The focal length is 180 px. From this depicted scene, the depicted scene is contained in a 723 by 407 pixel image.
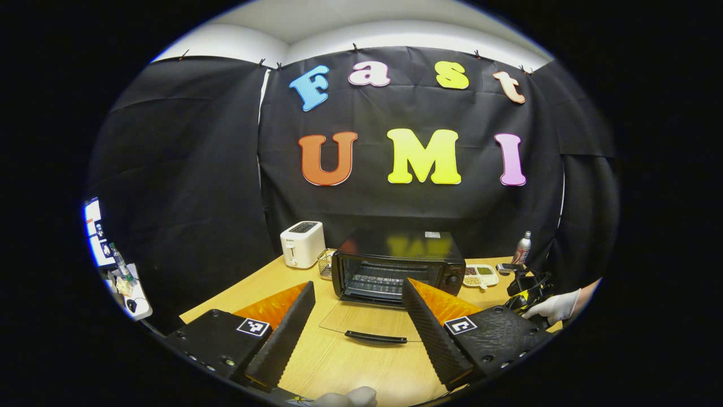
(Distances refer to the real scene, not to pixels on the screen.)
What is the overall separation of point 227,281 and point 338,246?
2.027ft

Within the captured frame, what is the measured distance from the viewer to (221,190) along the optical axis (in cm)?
63.8

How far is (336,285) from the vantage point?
436mm

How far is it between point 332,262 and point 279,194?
0.624 m

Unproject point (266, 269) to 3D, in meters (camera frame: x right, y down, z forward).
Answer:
(-0.351, 0.266, 0.581)

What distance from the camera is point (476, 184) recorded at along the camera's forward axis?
0.666 metres

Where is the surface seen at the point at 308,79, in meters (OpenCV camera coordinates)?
(-0.287, -0.804, 0.728)

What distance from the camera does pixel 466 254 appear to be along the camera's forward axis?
72.8 centimetres

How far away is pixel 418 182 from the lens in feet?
2.395

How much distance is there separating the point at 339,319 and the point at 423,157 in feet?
2.411

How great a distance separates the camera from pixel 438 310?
3.48 inches

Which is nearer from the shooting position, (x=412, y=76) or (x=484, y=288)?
(x=484, y=288)

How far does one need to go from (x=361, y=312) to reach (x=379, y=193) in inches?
21.27

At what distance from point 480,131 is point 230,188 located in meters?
1.190

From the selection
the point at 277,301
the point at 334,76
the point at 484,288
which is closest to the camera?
the point at 277,301

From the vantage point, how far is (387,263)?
569mm

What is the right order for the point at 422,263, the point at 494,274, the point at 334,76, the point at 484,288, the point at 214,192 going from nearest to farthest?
the point at 422,263, the point at 484,288, the point at 494,274, the point at 214,192, the point at 334,76

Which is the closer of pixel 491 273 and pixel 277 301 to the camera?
pixel 277 301

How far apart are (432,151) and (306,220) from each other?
2.276 feet

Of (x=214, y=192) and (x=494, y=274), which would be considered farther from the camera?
(x=214, y=192)

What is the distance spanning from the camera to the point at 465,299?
1.288 ft

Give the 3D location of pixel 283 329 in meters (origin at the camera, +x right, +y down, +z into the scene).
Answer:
(-0.041, 0.074, 0.070)

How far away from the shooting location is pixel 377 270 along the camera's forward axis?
21.25 inches
